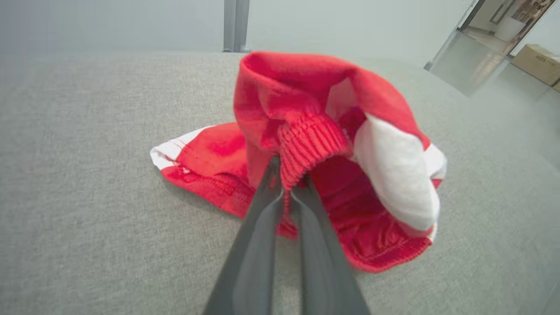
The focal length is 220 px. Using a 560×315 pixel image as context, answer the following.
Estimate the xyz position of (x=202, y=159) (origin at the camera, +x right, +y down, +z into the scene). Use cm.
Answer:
(-6.2, 0.7, 17.0)

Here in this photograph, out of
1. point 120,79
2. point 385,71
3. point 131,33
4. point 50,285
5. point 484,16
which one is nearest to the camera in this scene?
point 50,285

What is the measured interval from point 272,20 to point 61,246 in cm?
70.8

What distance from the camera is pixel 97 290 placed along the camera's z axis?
0.11 meters

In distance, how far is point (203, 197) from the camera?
6.40 inches

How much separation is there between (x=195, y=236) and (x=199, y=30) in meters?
0.61

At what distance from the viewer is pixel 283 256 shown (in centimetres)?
14.9

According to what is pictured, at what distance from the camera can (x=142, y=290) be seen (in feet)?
0.39

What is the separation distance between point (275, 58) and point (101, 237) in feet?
0.50

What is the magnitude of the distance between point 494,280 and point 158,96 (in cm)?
37.8

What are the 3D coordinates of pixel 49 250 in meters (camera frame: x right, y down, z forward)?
(-0.140, 0.061, 0.120)

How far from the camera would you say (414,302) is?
15.3 cm

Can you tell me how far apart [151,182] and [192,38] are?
0.56m

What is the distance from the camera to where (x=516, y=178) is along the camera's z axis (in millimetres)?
293

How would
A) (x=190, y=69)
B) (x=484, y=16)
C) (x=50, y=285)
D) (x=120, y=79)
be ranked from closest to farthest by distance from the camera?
(x=50, y=285), (x=120, y=79), (x=190, y=69), (x=484, y=16)

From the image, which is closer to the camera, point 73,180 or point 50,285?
point 50,285

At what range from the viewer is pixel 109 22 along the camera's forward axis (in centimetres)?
48.5

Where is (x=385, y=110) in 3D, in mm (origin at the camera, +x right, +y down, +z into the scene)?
(39, -15, 78)

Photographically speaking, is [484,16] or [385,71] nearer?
[385,71]

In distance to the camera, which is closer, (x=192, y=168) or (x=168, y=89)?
(x=192, y=168)

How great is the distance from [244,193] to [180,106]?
0.13m

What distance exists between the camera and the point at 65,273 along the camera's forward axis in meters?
0.12

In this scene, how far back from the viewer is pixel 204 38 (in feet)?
1.97
